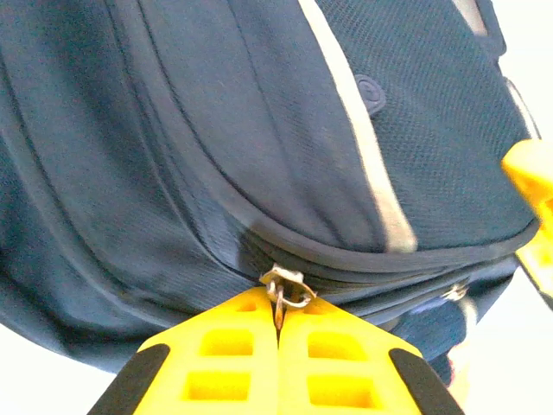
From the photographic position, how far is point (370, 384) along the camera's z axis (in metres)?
0.057

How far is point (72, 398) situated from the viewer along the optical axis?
19.1cm

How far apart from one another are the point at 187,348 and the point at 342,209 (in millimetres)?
51

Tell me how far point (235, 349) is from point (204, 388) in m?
0.014

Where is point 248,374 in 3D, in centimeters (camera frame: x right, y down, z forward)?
(-0.5, 2.9, 5.7)

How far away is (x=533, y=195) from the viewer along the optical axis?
0.412 ft

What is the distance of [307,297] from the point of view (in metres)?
0.083

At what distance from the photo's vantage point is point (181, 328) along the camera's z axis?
0.070 m

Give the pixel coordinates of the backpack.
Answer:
[216, 130]

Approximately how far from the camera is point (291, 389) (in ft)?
0.174

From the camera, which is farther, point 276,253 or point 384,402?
point 276,253

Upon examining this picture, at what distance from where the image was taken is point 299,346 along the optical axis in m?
0.065

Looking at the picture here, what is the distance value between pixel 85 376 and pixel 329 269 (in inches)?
7.20

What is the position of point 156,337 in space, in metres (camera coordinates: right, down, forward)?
(-0.024, 0.026, 0.067)

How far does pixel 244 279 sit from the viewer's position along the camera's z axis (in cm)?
9.4

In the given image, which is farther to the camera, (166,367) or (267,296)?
(267,296)

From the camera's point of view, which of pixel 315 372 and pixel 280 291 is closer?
pixel 315 372

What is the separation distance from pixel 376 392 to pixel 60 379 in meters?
0.203
